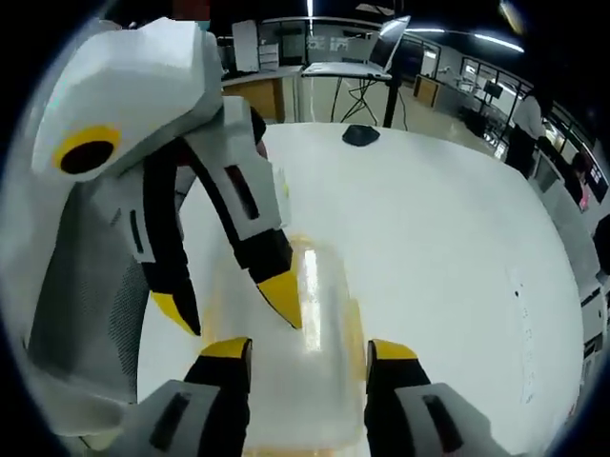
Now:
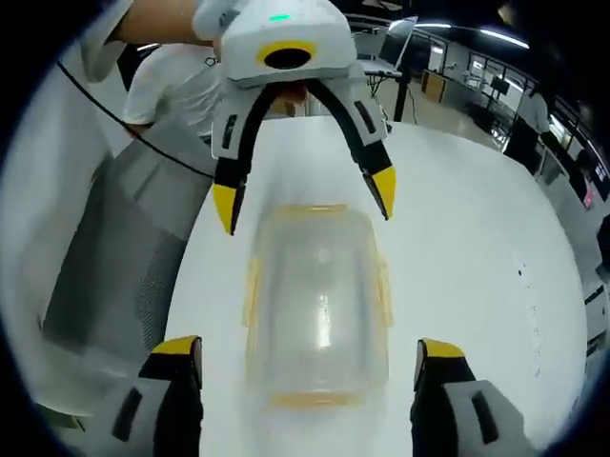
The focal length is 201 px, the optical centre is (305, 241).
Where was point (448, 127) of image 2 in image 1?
[439, 132]
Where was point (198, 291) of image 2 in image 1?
[166, 325]
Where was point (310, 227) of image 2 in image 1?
hidden
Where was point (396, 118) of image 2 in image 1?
[385, 123]
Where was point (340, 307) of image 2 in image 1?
[311, 349]
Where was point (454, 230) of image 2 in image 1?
[447, 253]
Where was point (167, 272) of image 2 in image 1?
[138, 301]
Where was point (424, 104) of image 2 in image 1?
[416, 108]
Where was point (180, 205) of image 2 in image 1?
hidden
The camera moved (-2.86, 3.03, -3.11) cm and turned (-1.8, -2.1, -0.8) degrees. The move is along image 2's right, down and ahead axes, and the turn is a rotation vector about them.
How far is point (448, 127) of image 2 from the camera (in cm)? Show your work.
In image 1: (439, 132)
Lens distortion: too large to triangulate
Estimated depth ≈ 202.9 cm
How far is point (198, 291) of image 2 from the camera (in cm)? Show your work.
In image 1: (166, 325)
Lens distortion: too large to triangulate
Estimated depth ≈ 23.3 cm
